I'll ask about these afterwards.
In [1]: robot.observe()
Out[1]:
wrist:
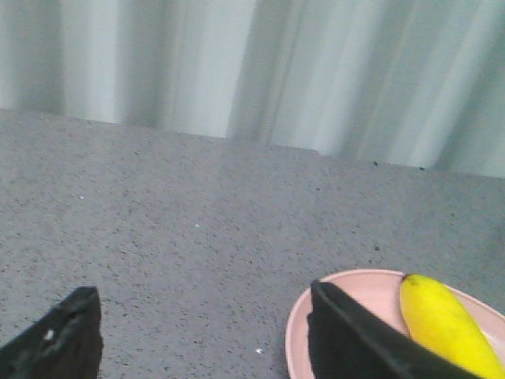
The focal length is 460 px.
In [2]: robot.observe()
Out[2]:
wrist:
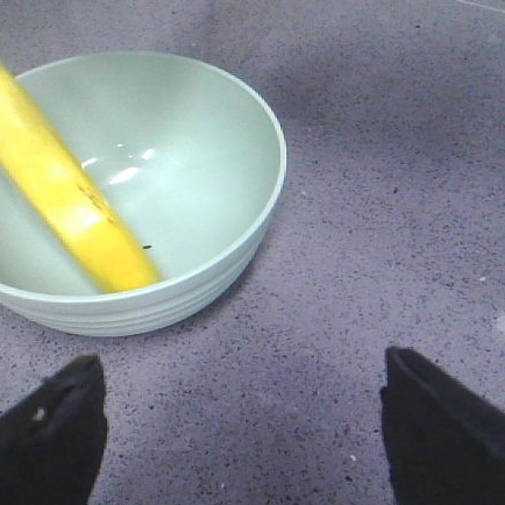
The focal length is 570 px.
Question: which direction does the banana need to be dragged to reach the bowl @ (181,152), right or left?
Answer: right

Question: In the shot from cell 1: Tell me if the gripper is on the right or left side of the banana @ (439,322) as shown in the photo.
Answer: left

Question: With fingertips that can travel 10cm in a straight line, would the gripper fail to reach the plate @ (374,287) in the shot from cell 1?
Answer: yep

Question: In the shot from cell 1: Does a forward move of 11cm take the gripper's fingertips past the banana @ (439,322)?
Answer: nope

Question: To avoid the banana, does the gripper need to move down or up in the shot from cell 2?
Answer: down

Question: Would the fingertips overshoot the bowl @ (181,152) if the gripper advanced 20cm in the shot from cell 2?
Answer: nope

